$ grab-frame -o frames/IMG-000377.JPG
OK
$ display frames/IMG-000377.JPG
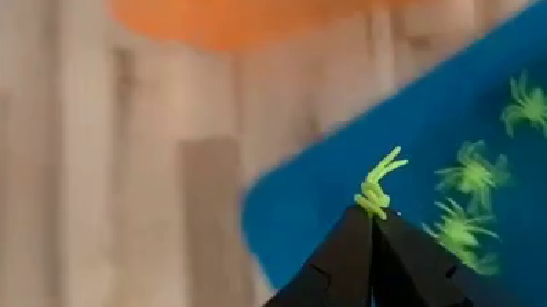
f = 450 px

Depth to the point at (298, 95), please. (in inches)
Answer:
9.9 in
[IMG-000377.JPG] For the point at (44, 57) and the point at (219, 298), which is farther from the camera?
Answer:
the point at (44, 57)
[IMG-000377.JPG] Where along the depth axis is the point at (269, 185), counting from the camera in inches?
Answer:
7.6 in
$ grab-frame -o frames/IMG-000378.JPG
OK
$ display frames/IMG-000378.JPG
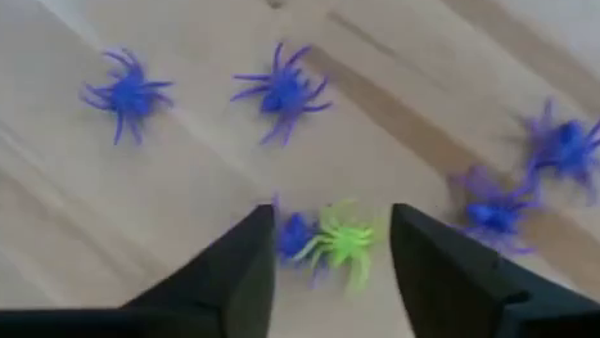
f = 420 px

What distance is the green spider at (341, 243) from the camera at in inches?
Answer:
5.8 in
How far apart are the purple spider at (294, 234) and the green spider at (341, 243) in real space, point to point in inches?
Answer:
0.6 in
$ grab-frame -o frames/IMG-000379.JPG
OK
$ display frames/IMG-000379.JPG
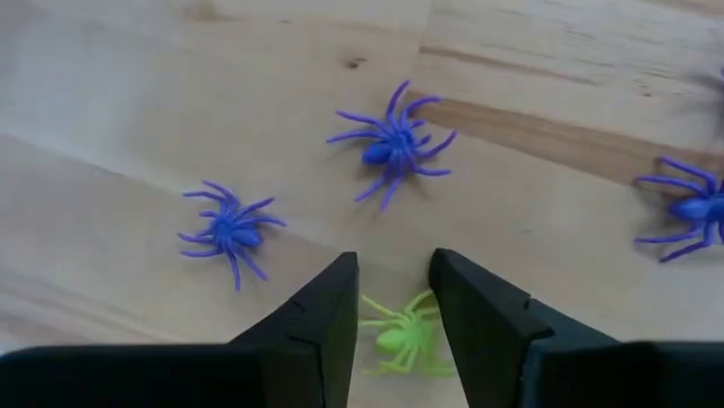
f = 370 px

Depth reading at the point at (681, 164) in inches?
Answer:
3.7 in
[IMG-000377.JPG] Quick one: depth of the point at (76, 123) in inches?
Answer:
12.2 in
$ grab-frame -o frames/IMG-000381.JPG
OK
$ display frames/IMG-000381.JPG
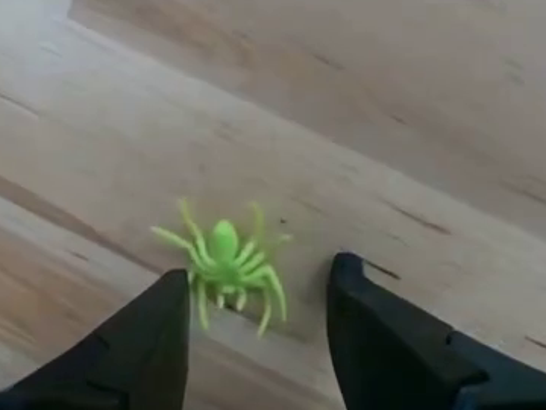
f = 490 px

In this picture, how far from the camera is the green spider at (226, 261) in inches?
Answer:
4.2 in
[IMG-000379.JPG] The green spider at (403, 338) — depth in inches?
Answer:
4.5 in
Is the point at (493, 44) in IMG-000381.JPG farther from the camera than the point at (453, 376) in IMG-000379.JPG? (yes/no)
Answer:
no
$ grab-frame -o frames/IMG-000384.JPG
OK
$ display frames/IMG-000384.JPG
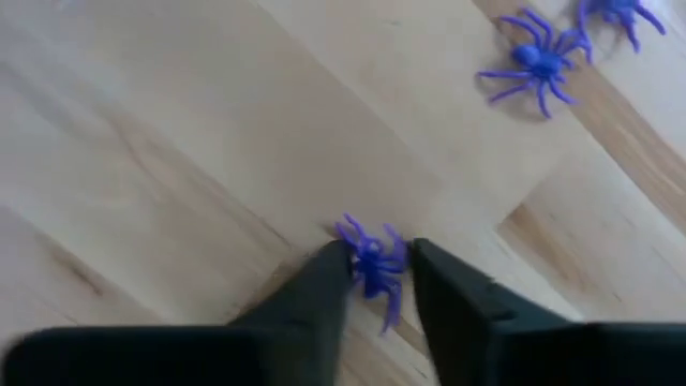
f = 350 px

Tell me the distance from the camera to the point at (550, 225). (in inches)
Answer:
3.8 in
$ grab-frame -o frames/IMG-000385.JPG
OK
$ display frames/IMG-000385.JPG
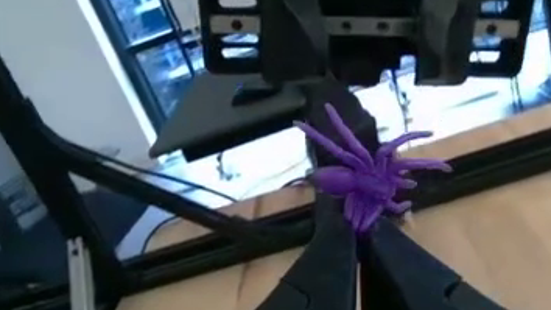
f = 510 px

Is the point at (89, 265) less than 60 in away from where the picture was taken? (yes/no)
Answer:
yes
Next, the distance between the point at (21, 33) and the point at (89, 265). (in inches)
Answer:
120.0 in
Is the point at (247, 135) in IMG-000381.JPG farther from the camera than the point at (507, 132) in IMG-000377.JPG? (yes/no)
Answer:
no
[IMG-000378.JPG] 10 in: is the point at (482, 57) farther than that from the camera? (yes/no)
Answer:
no
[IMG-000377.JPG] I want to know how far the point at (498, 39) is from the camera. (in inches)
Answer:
6.7 in
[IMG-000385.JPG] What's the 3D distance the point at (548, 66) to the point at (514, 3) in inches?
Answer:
113.0 in
